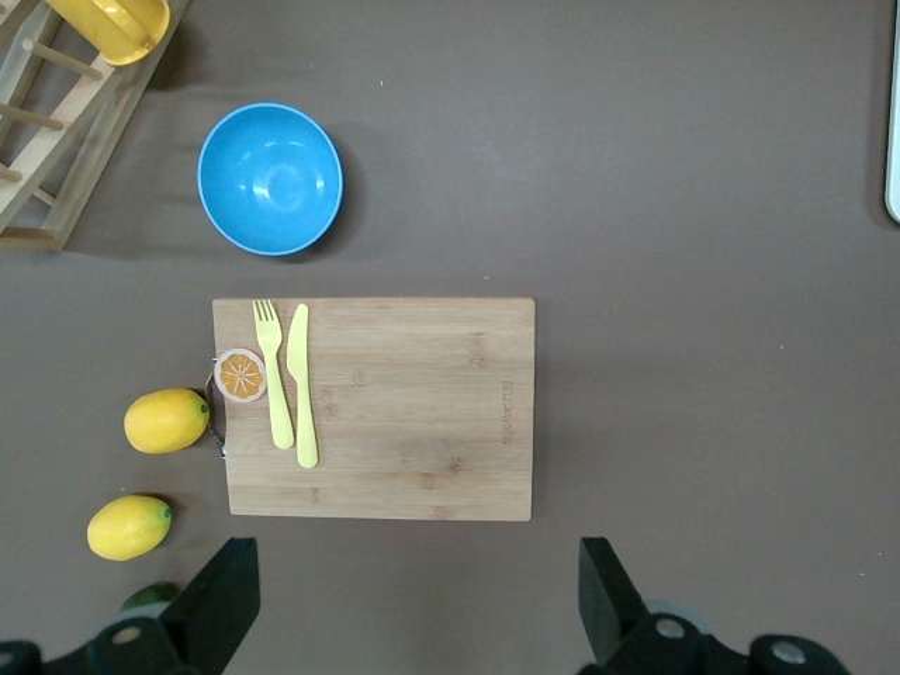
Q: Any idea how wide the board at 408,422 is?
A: Probably around 32.3 centimeters.
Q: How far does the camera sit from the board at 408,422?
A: Somewhere near 56.6 centimeters.
